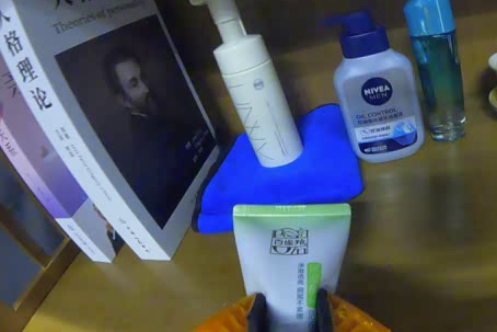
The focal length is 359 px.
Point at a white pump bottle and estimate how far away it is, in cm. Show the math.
Location: (255, 82)
Edges: (224, 86), (273, 66)
Apparent span = √((273 - 224)² + (86 - 66)²) = 53 px
Physical span ≈ 4.3 cm
Depth = focal length × physical span / apparent span = 359 × 4.3 / 53 = 29.1 cm
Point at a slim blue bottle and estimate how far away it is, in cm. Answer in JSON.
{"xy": [436, 65], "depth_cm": 25.3}
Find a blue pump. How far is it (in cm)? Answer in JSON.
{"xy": [377, 98], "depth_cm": 25.7}
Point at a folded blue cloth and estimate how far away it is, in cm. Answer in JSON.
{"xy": [278, 180], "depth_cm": 27.3}
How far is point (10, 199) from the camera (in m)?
0.242
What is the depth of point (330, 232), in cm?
13.5
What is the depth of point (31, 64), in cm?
17.3
